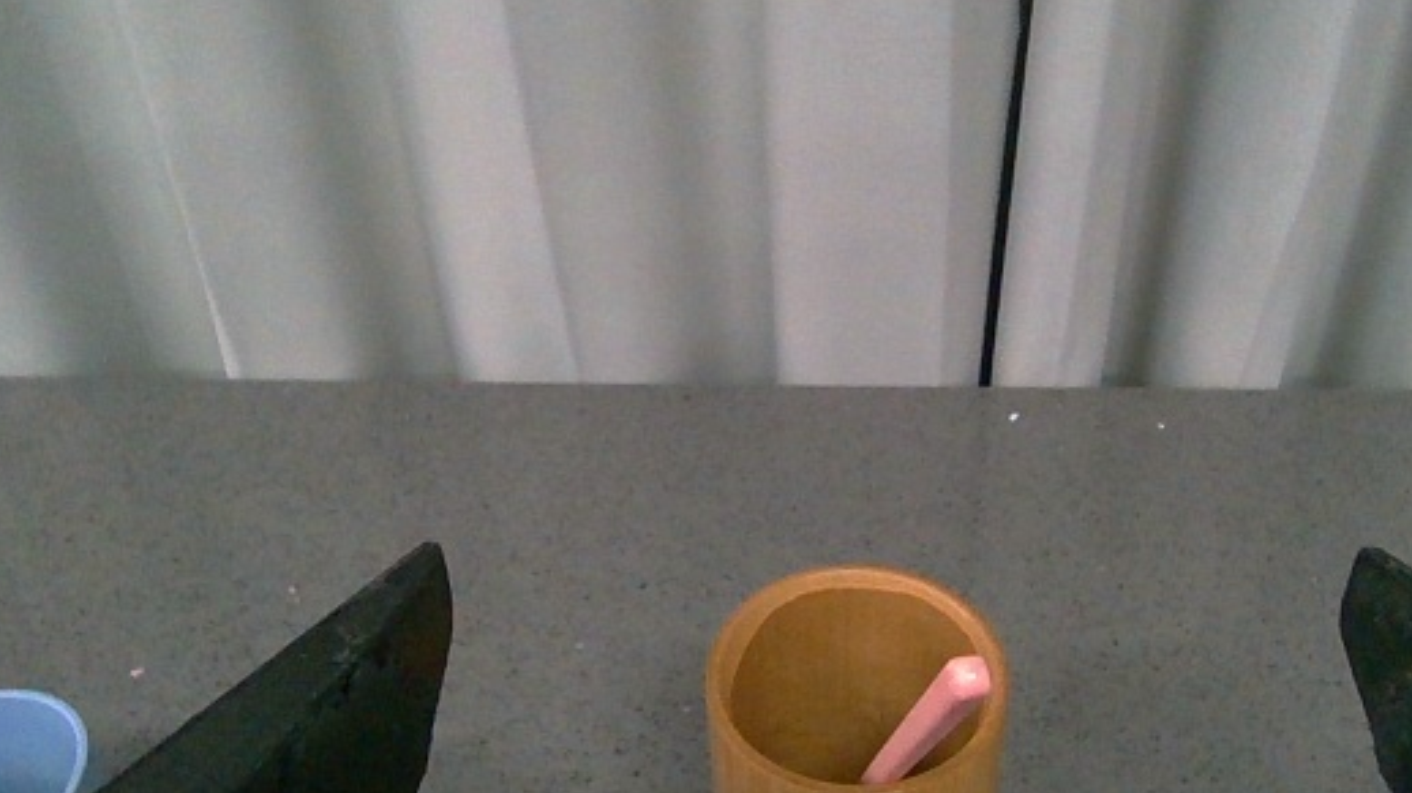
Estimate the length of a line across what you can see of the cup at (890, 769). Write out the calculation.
Physical size ~ 7.2 cm
Edges: (712, 769), (996, 769)
Apparent size = 996 - 712 = 284 px
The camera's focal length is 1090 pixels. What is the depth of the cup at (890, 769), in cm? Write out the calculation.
Depth = focal length * physical size / apparent size = 1090 * 7.2 / 284 = 27.6 cm
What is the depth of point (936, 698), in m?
0.201
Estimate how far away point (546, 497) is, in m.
0.561
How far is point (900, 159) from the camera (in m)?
0.575
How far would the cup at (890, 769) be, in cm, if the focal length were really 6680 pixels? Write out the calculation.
Depth = focal length * physical size / apparent size = 6680 * 7.2 / 284 = 169.4 cm
